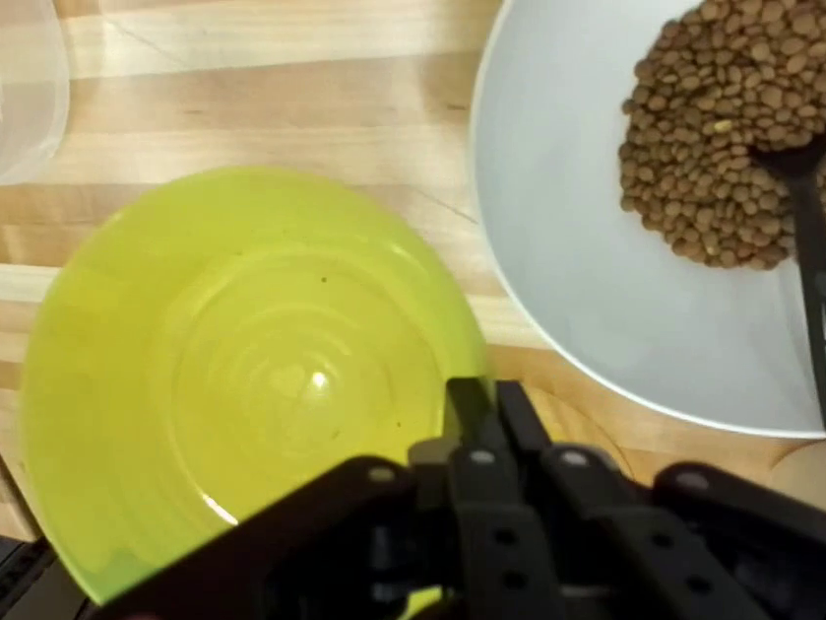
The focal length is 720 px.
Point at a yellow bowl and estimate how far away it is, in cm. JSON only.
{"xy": [253, 341], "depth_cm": 19.7}
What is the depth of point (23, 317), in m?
0.470
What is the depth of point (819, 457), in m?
0.304
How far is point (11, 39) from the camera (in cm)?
34.2
